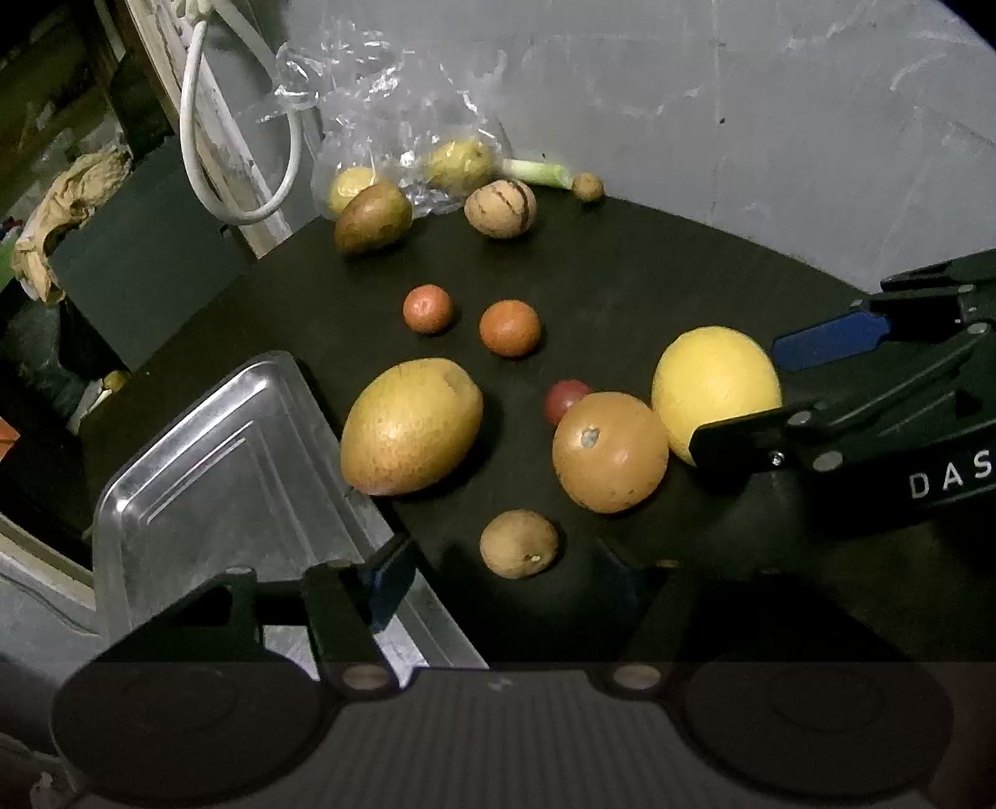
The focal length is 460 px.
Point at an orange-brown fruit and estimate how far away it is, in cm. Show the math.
Location: (610, 450)
Opposite edges: (610, 391), (610, 513)
Apparent span = 513 - 391 = 122 px
True span ≈ 4.8 cm
Distance = focal length · true span / apparent span = 460 · 4.8 / 122 = 18.1 cm
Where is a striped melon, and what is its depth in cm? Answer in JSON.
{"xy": [501, 209], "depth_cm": 29.5}
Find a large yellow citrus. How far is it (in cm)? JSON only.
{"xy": [716, 389], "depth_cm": 15.9}
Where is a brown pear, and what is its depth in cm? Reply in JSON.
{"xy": [371, 218], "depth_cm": 32.2}
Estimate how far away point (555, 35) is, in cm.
24.9
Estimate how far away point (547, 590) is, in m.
0.18
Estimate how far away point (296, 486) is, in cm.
23.5
